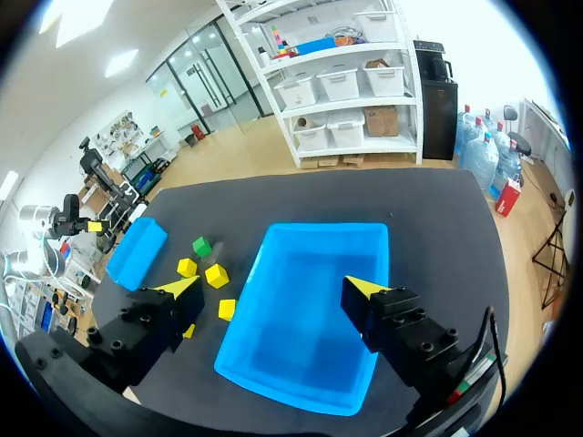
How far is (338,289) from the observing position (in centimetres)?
25.5

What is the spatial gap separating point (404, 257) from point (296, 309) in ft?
0.601

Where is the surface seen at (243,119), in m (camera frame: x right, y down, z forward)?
(-0.724, -1.843, 3.463)

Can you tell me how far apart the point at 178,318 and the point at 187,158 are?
13.421 feet

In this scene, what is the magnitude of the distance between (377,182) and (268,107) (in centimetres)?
339.3

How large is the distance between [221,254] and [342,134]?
132.7 cm

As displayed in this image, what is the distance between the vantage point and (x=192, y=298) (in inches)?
3.55

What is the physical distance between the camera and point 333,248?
10.98 inches

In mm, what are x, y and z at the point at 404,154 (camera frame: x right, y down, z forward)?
(1070, -502, 1351)

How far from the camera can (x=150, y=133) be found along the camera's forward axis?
3.719 m

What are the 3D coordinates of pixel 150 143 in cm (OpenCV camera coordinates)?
(-308.9, -165.5, 362.7)

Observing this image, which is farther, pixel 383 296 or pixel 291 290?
pixel 291 290

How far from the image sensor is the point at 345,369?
0.172 m

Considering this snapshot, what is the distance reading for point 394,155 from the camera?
1.398 metres

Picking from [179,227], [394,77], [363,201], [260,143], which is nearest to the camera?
[363,201]

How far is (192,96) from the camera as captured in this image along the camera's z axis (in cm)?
335.8

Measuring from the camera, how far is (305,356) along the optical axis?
0.206 meters

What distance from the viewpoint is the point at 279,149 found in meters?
2.194

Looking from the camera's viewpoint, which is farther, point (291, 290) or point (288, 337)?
point (291, 290)

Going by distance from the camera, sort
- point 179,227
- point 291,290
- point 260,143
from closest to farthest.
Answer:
1. point 291,290
2. point 179,227
3. point 260,143

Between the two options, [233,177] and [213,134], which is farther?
[213,134]

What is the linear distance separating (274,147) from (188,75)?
287.5cm

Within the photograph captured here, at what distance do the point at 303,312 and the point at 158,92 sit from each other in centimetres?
538.8
